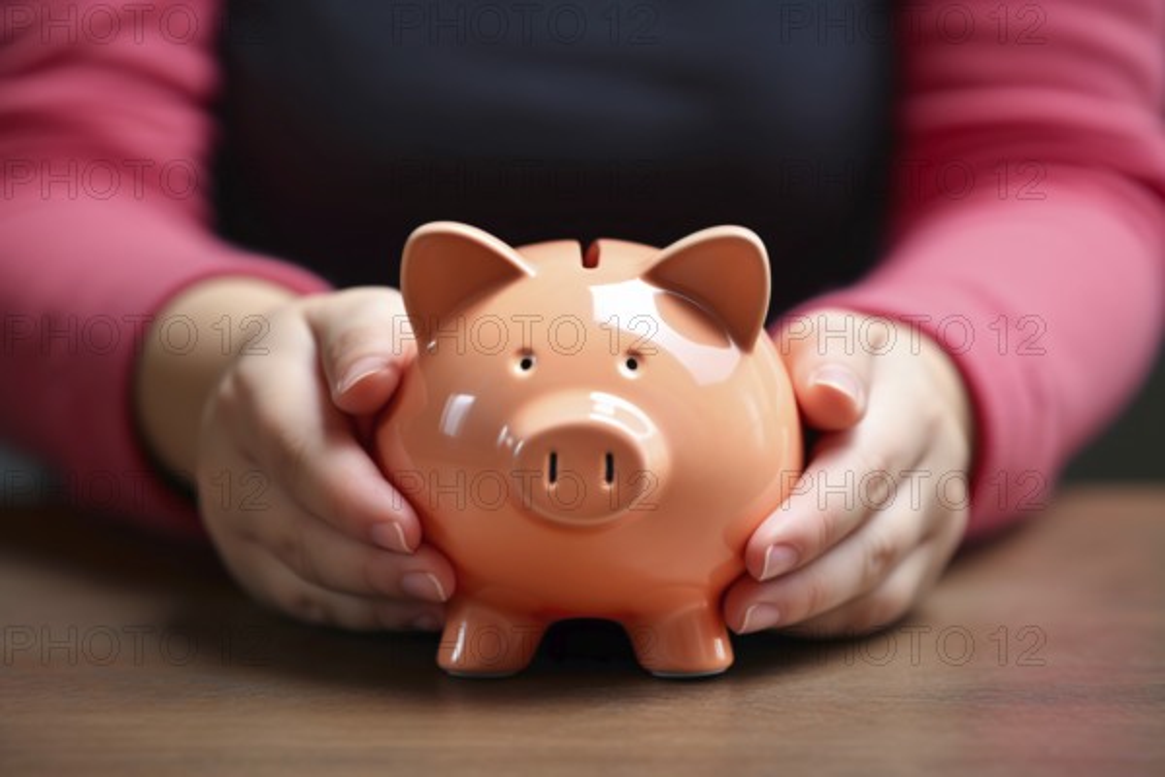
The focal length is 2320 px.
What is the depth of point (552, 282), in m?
0.644
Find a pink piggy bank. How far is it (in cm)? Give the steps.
Pixel: (591, 436)
Edge pixels: (571, 241), (653, 673)
Size in the image = sqrt((653 - 571)**2 + (673 - 241)**2) = 440 px
True size ~ 12.0 cm
Depth = focal length * true size / size in the image = 2320 * 12.0 / 440 = 63.3 cm
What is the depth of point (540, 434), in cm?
61.1
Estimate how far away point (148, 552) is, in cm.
80.0
